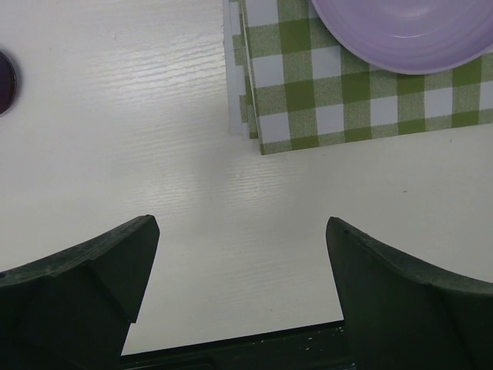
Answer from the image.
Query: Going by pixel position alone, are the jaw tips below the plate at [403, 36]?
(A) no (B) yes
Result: (B) yes
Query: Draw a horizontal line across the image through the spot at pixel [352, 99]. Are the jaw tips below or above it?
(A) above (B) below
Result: (B) below
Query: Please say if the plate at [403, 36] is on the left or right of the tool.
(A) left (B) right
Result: (B) right
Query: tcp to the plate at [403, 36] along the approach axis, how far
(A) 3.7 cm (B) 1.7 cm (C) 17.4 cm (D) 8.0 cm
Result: (C) 17.4 cm
